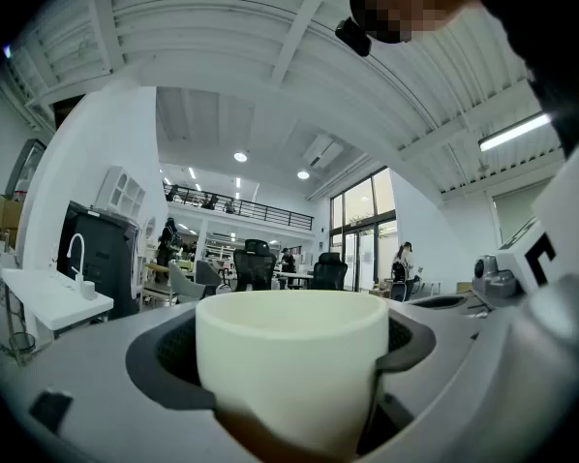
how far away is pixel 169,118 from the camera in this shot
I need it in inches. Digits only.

158.1

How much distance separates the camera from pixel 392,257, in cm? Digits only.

366.3

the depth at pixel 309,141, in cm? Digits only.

502.0

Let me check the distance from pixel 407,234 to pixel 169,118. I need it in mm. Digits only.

9144

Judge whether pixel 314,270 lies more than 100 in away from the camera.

no

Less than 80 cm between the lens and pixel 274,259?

no

